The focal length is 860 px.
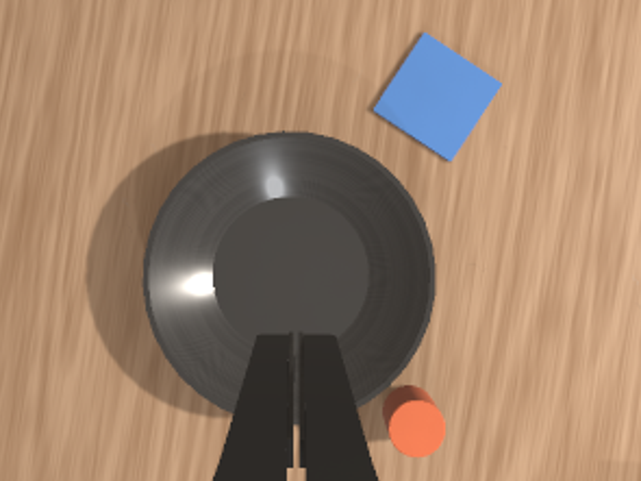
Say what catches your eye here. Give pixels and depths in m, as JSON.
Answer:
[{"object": "cylinder", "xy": [413, 421], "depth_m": 0.421}, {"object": "tile", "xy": [437, 96], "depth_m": 0.449}, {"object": "plate", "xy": [287, 264], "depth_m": 0.451}]

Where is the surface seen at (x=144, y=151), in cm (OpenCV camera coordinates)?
(-9.3, -4.7, 45.2)

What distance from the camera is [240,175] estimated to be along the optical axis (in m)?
0.438

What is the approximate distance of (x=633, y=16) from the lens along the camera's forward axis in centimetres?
45.1

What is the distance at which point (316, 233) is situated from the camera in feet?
1.477

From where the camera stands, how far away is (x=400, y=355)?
17.07 inches

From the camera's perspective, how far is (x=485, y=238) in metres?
0.455

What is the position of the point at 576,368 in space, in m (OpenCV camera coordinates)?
(0.135, 0.067, 0.458)

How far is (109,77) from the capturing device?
1.478ft

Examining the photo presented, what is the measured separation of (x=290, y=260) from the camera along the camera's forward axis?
0.450 meters

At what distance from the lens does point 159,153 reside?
45.2cm
